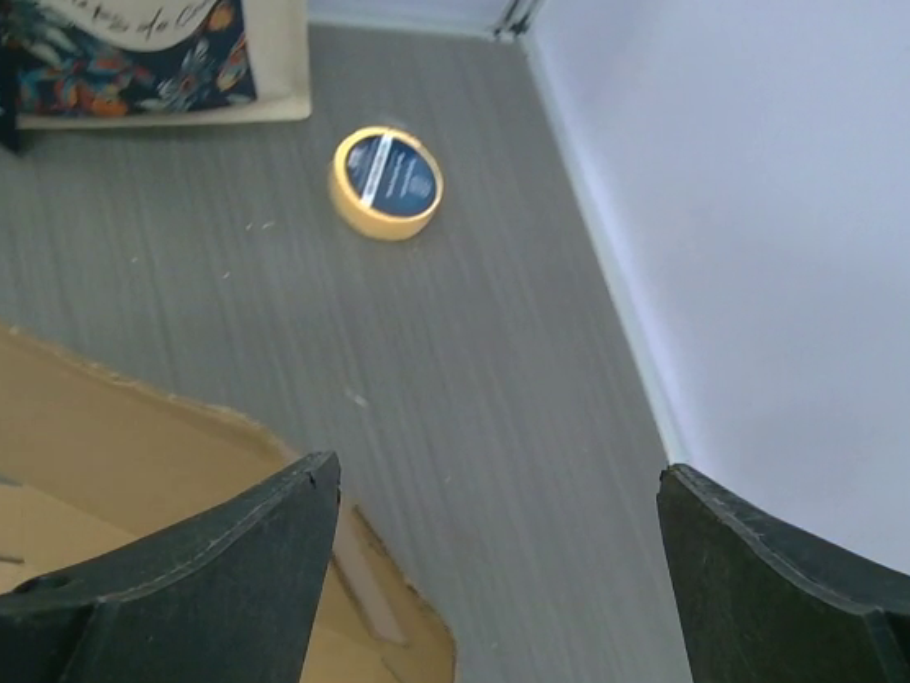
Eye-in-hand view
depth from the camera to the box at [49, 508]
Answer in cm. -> 45.0 cm
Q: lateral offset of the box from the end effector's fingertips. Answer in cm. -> left by 32.3 cm
